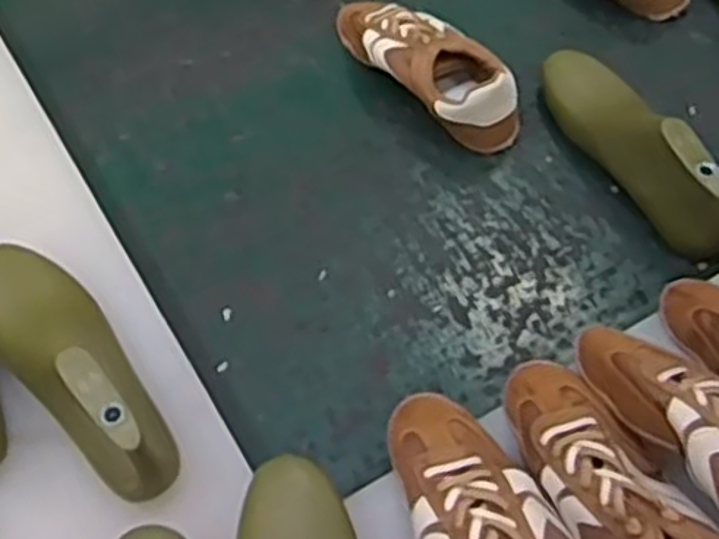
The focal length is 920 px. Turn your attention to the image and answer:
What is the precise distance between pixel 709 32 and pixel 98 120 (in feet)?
2.166

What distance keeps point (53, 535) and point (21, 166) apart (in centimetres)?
34.9

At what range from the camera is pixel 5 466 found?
683 millimetres

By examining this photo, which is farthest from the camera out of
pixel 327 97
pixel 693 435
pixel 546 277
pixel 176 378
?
pixel 327 97

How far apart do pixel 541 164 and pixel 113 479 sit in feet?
1.634

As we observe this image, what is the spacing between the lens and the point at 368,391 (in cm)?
76.6

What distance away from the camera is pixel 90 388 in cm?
62.2

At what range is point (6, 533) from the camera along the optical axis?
656mm

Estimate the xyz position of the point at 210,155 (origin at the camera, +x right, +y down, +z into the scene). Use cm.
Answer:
(-15.0, -11.4, 90.6)

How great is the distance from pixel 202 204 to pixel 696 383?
0.455 meters

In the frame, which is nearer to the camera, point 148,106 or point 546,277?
point 546,277

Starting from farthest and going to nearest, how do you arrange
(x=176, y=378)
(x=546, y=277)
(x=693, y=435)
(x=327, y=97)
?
(x=327, y=97) > (x=546, y=277) > (x=176, y=378) > (x=693, y=435)

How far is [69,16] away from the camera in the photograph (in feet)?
3.346

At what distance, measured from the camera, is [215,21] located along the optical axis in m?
1.018

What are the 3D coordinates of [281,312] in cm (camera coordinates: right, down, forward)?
(-6.9, 3.6, 80.8)

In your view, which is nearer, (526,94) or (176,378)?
(176,378)

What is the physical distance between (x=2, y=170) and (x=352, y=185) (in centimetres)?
32.8

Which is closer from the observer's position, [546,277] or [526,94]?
[546,277]

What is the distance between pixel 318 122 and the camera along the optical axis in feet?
3.038

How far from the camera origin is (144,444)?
2.039ft

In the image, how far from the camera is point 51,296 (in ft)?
2.340

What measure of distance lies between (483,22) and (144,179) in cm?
41.8

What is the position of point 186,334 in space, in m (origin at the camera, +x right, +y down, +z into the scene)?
(-0.151, 0.055, 0.800)
